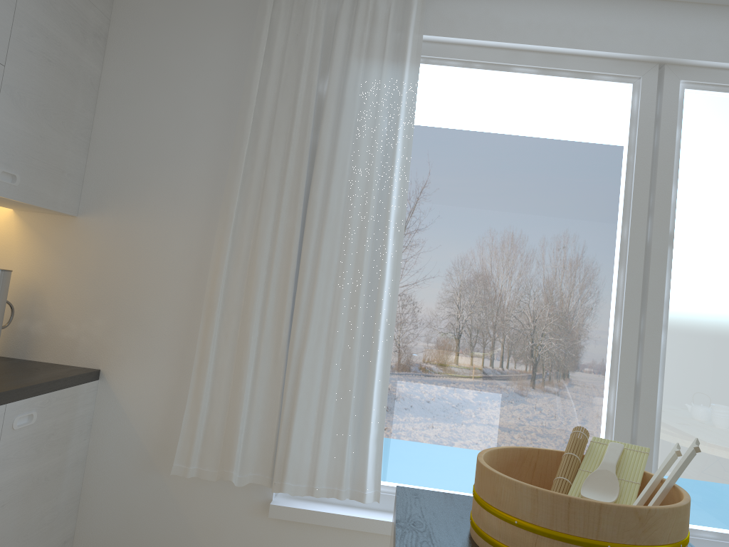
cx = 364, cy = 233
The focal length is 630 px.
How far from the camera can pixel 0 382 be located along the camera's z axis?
2.04 metres

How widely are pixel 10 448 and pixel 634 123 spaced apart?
8.43ft

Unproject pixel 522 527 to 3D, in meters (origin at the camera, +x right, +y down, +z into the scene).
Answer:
(0.26, 0.48, 1.04)

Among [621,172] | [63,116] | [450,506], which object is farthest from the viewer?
[621,172]

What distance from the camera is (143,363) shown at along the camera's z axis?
8.28ft

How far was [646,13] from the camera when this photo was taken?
2563 mm

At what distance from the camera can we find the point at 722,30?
254cm

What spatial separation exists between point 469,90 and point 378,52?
43 cm

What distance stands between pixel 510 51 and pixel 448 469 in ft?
5.66

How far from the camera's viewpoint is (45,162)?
2335 millimetres

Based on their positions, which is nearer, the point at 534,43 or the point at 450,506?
the point at 450,506

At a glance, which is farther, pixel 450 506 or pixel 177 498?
pixel 177 498

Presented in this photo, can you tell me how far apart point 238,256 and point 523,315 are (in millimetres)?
1171

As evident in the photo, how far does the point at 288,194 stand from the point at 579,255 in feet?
3.95

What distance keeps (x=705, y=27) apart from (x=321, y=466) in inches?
90.3

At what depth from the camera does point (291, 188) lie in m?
2.50

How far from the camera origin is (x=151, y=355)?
8.29 feet

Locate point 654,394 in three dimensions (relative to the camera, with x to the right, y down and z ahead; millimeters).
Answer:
(1133, 629, 2461)

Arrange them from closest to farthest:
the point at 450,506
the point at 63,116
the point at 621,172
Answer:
the point at 450,506 → the point at 63,116 → the point at 621,172

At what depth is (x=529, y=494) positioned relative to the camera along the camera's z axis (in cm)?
104

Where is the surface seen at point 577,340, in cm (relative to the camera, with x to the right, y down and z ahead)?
(86, 43, 253)

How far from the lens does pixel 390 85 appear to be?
2555mm

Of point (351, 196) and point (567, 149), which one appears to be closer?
point (351, 196)
